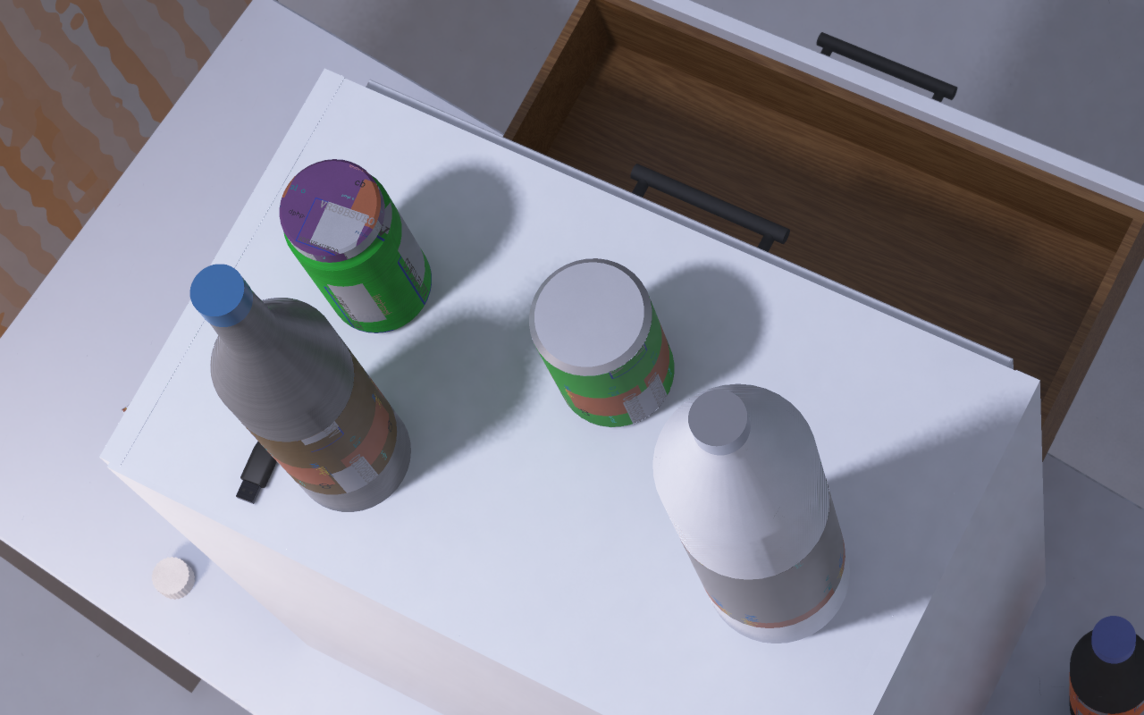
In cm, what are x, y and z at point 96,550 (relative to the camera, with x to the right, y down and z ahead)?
(-39.7, 16.1, 231.2)

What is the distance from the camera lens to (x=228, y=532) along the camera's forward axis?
1779mm

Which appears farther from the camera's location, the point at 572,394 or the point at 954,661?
the point at 954,661

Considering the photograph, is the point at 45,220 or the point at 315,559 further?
the point at 45,220

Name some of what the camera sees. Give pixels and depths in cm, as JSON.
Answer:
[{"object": "bottle", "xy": [753, 511], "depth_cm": 144.0}]

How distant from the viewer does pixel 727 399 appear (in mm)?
1398

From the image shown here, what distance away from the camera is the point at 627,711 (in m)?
1.673

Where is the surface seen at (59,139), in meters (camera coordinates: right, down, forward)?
(-0.426, -0.181, 2.305)

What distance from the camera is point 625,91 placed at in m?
2.212

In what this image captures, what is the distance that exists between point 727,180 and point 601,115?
0.118m

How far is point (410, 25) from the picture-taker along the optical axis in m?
3.399

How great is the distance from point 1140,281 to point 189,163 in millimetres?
1217

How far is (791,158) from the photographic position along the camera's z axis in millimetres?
2169

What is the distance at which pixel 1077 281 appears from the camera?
2.097 metres

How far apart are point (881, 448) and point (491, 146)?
1.081 ft

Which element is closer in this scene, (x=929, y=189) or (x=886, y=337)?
(x=886, y=337)

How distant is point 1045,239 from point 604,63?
0.381 m

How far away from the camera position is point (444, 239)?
1795 mm
